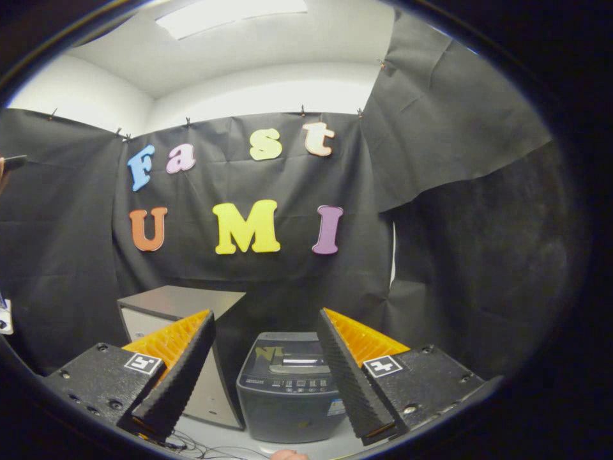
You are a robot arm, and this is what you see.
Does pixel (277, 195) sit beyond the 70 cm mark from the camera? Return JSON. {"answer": true}
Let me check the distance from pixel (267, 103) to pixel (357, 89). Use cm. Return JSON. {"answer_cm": 72.1}
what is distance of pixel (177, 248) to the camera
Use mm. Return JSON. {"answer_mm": 1056}
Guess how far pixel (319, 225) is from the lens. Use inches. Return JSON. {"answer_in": 43.5}
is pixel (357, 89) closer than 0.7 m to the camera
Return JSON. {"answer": false}
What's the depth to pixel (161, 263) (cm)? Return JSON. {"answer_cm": 104.8}
